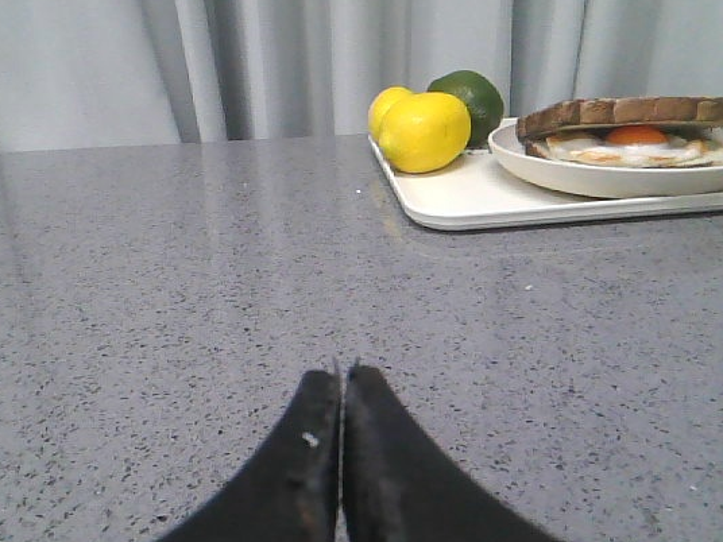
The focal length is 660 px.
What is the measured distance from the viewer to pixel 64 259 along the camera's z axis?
0.411 metres

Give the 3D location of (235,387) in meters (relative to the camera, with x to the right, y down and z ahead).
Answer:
(-0.053, 0.049, 0.275)

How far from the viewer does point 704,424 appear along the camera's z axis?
244 mm

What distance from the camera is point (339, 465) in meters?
0.108

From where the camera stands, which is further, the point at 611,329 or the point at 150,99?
the point at 150,99

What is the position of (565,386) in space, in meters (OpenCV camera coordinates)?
(0.081, 0.046, 0.267)

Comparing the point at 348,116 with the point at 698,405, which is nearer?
the point at 698,405

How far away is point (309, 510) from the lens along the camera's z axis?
0.249ft

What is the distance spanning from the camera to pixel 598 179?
0.437 metres

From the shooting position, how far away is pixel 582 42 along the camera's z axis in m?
0.700

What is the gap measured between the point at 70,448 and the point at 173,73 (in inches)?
20.84

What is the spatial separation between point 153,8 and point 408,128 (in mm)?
321

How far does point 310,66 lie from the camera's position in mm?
712

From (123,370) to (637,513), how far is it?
208 mm

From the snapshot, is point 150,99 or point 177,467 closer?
point 177,467

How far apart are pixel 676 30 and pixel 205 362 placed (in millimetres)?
688

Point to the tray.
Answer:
(471, 205)

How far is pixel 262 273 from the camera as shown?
38.0cm
